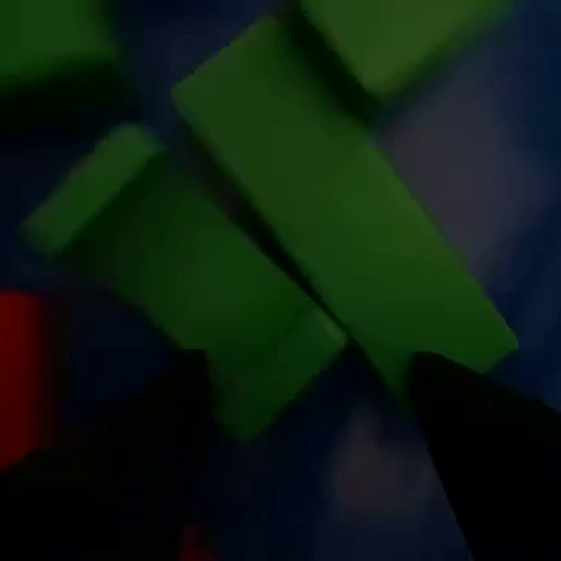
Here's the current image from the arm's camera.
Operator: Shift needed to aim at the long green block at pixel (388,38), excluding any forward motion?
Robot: 1.0 centimetres to the right, then 6.6 centimetres up.
